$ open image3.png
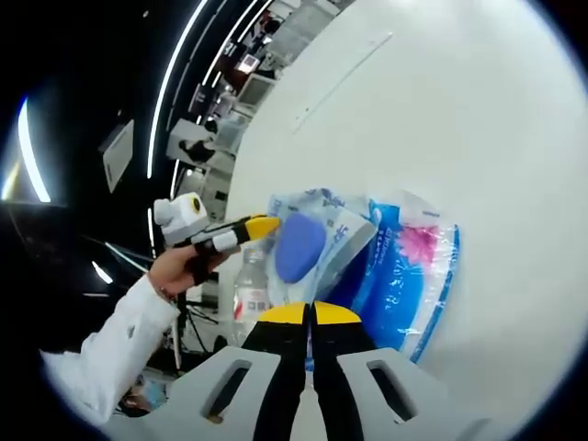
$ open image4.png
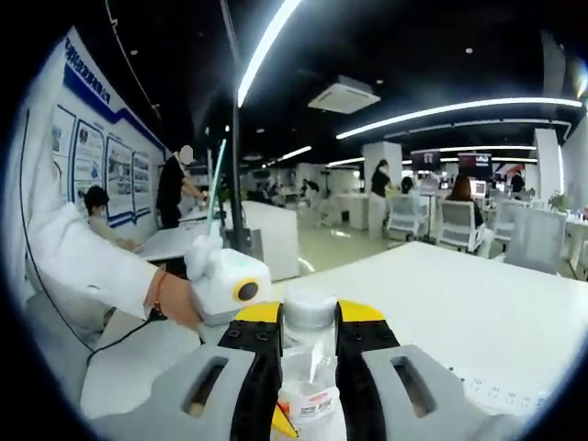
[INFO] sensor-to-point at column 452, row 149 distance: 397 cm
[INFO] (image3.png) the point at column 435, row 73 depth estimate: 13 cm
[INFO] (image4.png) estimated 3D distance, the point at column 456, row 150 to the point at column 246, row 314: 588 cm
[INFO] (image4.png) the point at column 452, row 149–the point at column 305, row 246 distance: 468 cm
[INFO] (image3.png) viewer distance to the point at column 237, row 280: 26 cm
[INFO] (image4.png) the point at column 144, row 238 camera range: 277 cm
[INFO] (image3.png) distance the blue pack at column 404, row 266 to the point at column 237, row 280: 23 cm
